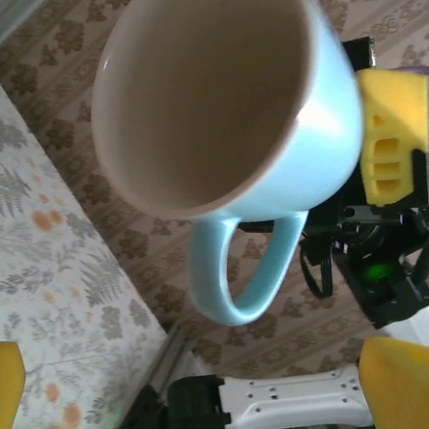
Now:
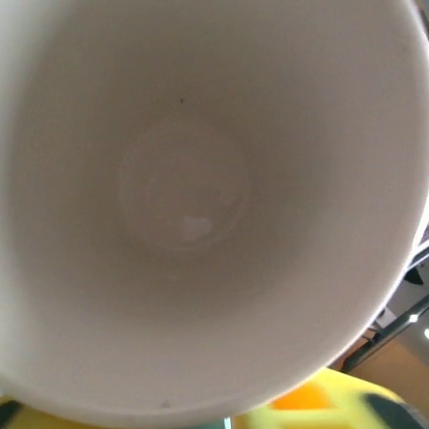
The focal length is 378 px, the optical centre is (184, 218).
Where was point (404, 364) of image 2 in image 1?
out of view
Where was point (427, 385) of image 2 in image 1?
out of view
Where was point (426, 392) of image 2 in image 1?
out of view
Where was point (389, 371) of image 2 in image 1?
out of view
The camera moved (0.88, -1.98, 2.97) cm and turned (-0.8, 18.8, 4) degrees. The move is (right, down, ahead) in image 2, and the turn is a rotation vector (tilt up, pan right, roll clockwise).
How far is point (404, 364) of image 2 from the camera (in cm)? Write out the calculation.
In image 1: out of view, so can't triangulate
Depth: about 331.9 cm
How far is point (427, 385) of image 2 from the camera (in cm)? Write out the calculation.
In image 1: out of view, so can't triangulate
Depth: about 326.0 cm
